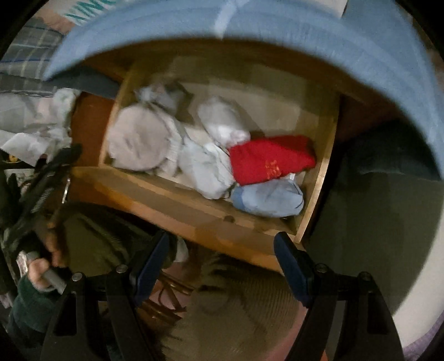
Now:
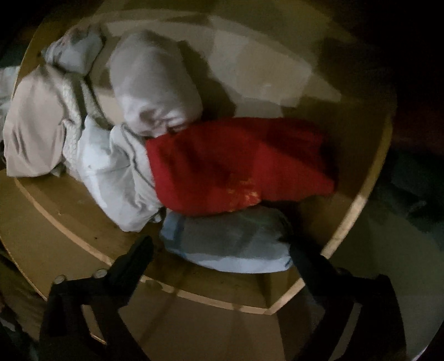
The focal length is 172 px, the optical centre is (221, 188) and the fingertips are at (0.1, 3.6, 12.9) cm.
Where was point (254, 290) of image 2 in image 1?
[286, 227]
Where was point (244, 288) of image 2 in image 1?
[281, 226]
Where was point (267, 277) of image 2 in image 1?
[292, 219]
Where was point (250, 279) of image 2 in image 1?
[282, 221]
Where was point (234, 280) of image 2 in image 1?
[273, 221]
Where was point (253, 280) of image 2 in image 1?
[283, 223]
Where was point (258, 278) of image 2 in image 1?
[286, 221]
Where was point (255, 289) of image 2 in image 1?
[286, 227]
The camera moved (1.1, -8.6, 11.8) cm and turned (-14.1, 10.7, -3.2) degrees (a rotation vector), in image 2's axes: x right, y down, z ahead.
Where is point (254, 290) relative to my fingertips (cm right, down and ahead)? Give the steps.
In image 1: (286, 227)
Lens distortion: too large to triangulate
Estimated depth: about 13.5 cm
Right of the camera: about 3.1 cm
Down from the camera: about 9.3 cm
From the fingertips = (right, down, depth) - fingertips = (3.1, 9.3, 13.5) - (0.1, 3.6, 12.9) = (3.0, 5.7, 0.6) cm
Would the fingertips close on that exact spot? no
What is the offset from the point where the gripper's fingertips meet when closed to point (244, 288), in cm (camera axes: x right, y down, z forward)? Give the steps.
In image 1: (281, 226)
Lens distortion: too large to triangulate
Estimated depth: about 13.5 cm
Right of the camera: about 2.1 cm
Down from the camera: about 9.0 cm
From the fingertips = (right, down, depth) - fingertips = (2.1, 9.0, 13.5) - (0.1, 3.6, 12.9) = (2.0, 5.4, 0.6) cm
Would the fingertips close on that exact spot? no
